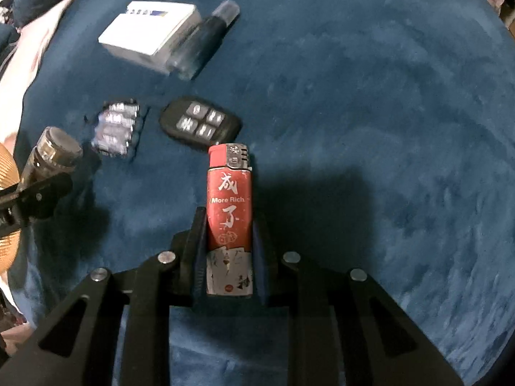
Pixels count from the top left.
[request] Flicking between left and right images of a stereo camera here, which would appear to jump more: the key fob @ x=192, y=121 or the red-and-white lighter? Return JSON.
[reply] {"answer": "the red-and-white lighter"}
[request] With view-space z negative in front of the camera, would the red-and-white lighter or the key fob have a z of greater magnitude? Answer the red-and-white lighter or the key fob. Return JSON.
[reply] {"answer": "the key fob"}
